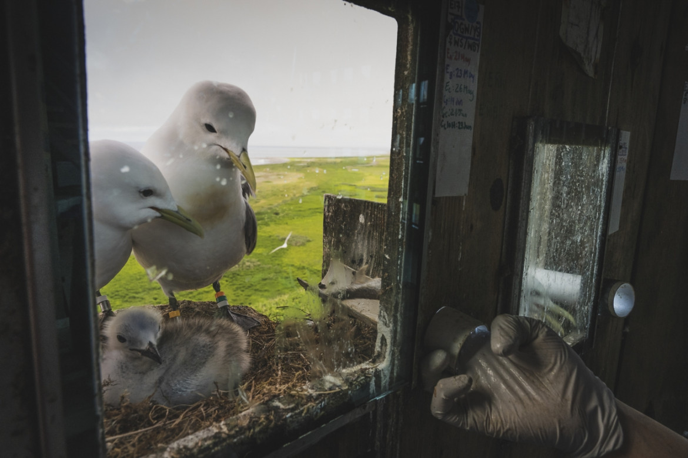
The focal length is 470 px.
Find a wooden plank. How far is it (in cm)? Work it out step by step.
Pixel: (353, 233)
Endpoints: (341, 196), (368, 276)
Apparent span = √((368 − 341)² + (276 − 196)²) = 84 px
True span ≈ 18.2 cm
Depth = focal length × true span / apparent span = 470 × 18.2 / 84 = 101.8 cm
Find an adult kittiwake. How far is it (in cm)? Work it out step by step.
Pixel: (202, 193)
Endpoints: (177, 314), (214, 83)
Apparent span = √((214 − 177)² + (314 − 83)²) = 234 px
True span ≈ 29.2 cm
Depth = focal length × true span / apparent span = 470 × 29.2 / 234 = 58.6 cm
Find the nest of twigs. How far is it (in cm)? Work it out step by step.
Pixel: (256, 383)
Endpoints: (106, 441), (360, 323)
Apparent span = √((360 − 106)² + (441 − 323)²) = 280 px
True span ≈ 37.1 cm
Depth = focal length × true span / apparent span = 470 × 37.1 / 280 = 62.3 cm
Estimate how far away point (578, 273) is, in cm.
106.3
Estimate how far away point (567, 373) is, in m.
0.736
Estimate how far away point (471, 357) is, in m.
0.722
